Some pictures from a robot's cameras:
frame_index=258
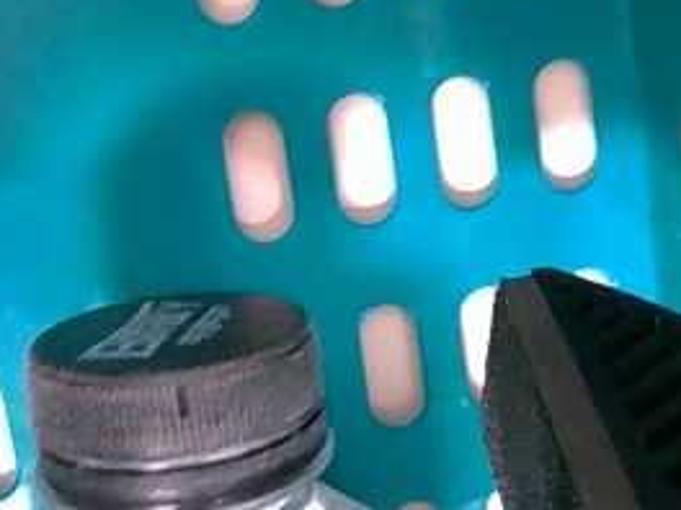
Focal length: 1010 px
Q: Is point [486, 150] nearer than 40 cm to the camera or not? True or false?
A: True
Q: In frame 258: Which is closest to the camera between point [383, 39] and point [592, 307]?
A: point [592, 307]
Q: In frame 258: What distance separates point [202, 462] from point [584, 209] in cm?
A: 9.0
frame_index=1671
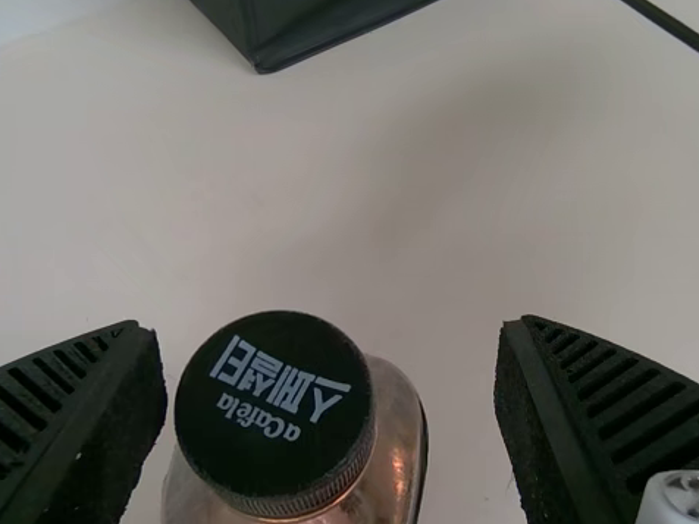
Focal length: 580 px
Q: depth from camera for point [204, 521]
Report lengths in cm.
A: 12.7
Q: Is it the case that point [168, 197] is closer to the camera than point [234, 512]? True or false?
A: False
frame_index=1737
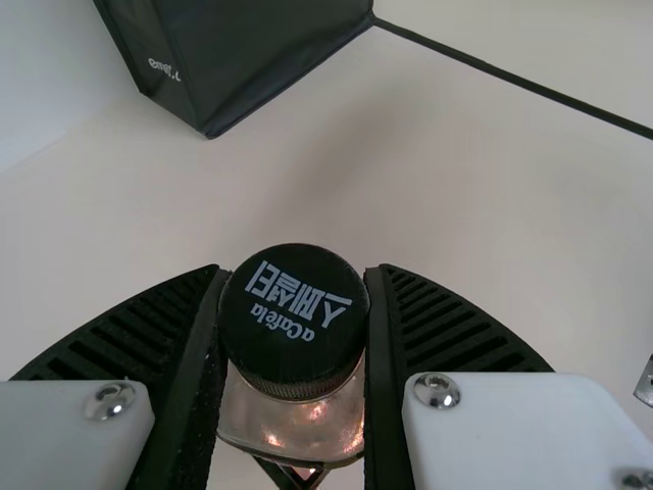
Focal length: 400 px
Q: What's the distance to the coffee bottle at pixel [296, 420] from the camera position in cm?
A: 11.4
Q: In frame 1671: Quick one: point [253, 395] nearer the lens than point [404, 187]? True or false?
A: True
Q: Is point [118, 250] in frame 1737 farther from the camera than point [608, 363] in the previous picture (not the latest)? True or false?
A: True
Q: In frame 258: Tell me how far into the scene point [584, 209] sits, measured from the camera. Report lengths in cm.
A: 18.1
